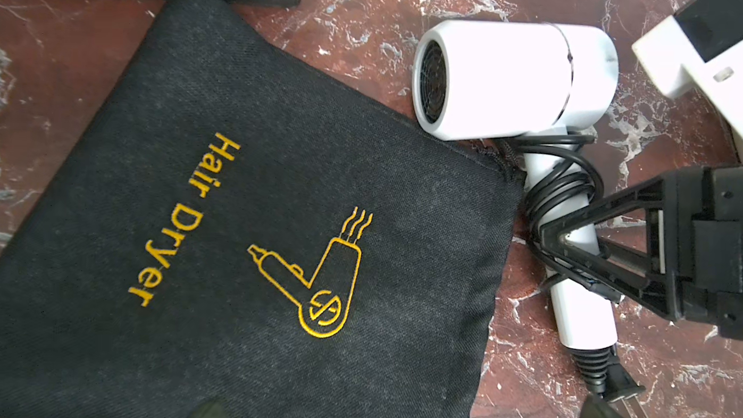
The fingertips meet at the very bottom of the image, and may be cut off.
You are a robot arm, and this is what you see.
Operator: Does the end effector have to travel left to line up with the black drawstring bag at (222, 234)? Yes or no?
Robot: Yes.
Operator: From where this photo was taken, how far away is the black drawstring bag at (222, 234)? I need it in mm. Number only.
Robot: 189
